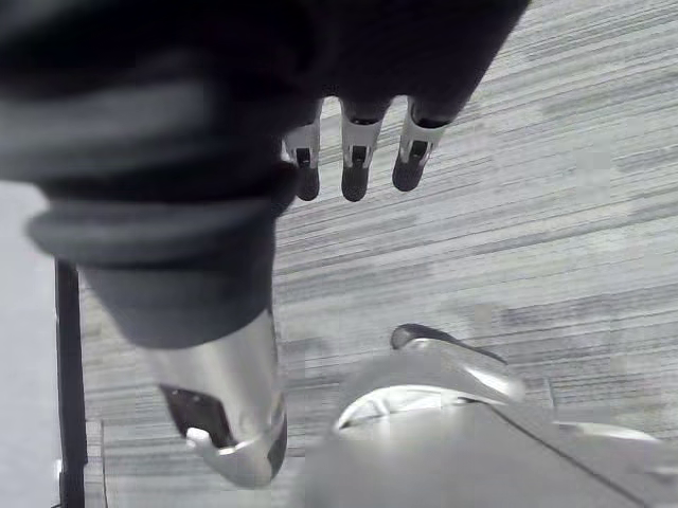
Question: How much distance separates the camera from pixel <550, 463>? Answer in a sentence.
Answer: The depth is 0.130 m.

Question: nearer the camera? pixel <519, 186> or pixel <166, 485>
Tell me briefly.
Answer: Pixel <519, 186>, by the look of it.

Question: Tell me the distance from the viewpoint to pixel <568, 65>. Answer in a sentence.
Answer: That's 0.608 m.

Question: How far from the camera would you say pixel <350, 330> is? Tell me briefly.
Answer: 0.631 m.

Question: Work out how far pixel <445, 186> is from the camera's viewpoint. Answer in a sentence.
Answer: It's about 0.634 m away.

Question: Any idea how far pixel <549, 113> is from pixel <166, 485>? Tell me briefly.
Answer: Approximately 1.101 m.

Question: Is pixel <549, 113> less than 0.3 m from the camera? True or false?
Answer: false

